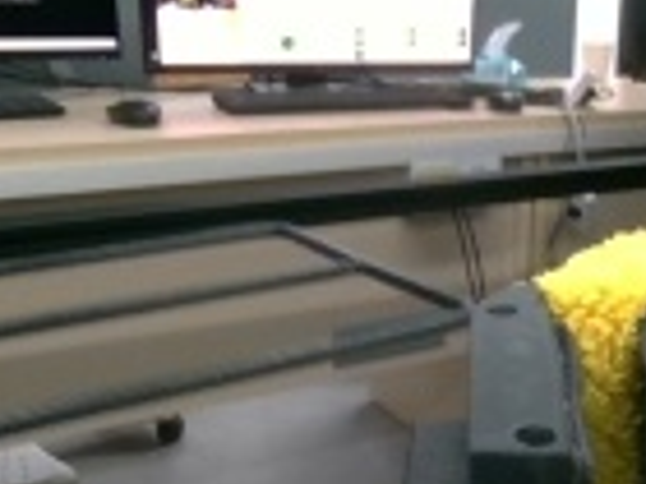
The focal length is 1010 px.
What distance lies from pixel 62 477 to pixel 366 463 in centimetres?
57.8

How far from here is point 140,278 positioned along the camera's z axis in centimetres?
148.3

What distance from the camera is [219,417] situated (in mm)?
2276

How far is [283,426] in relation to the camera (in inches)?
87.74

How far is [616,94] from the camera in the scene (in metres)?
1.90

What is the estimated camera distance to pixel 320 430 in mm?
2187

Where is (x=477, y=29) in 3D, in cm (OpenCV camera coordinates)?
(30.5, -40.9, 194.4)

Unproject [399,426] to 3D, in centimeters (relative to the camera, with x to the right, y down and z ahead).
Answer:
(17.3, 40.8, 219.8)

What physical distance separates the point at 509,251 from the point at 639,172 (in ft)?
1.03

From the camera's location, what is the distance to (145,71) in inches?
70.64

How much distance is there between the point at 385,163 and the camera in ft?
5.17

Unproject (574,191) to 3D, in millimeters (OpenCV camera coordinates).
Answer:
(361, -73, 1401)

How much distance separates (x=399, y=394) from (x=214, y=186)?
3.008 ft

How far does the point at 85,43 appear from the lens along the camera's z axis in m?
1.76

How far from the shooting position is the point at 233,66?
1827 millimetres
